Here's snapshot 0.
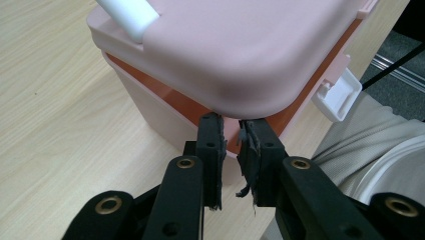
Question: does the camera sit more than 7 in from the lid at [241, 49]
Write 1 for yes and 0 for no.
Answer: 0

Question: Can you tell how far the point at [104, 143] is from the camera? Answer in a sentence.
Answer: Measured from the camera, the point at [104, 143] is 10.5 in away.

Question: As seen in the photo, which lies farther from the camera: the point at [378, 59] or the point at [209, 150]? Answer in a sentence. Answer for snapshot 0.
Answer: Of the point at [378, 59] and the point at [209, 150], the camera is farther from the point at [378, 59].

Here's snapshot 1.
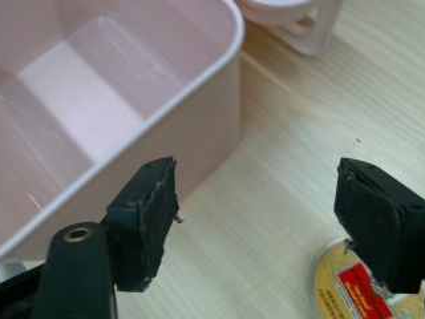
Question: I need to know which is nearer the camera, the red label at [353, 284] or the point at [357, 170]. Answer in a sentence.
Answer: In the depth comparison of the red label at [353, 284] and the point at [357, 170], the closer one is the point at [357, 170].

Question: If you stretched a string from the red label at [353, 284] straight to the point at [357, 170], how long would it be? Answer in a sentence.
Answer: distance from the red label at [353, 284] to the point at [357, 170] is roughly 5.2 in

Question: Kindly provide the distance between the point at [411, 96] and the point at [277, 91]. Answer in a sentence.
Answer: Measured in 3D, the distance from the point at [411, 96] to the point at [277, 91] is 4.6 in.

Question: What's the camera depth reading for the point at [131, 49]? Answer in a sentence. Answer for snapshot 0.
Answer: Relative to the camera, the point at [131, 49] sits at a depth of 5.0 in.

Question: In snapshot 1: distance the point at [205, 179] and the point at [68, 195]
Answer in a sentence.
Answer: The straight-line distance between the point at [205, 179] and the point at [68, 195] is 5.4 in.

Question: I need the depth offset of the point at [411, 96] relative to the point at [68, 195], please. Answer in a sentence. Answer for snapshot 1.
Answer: The range offset of the point at [411, 96] beyond the point at [68, 195] is 5.1 in.

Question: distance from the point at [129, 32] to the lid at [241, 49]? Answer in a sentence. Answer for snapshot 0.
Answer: A string stretched from the point at [129, 32] to the lid at [241, 49] would measure 2.4 in.

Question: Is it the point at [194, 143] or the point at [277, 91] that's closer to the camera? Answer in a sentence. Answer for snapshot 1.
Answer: In the comparison between the point at [194, 143] and the point at [277, 91], the closer to the camera is the point at [194, 143].

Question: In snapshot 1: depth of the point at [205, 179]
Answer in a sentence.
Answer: The camera's distance to the point at [205, 179] comes out to 9.4 in.

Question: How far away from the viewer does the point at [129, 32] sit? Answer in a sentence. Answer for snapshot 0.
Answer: The camera is separated from the point at [129, 32] by 4.3 in.

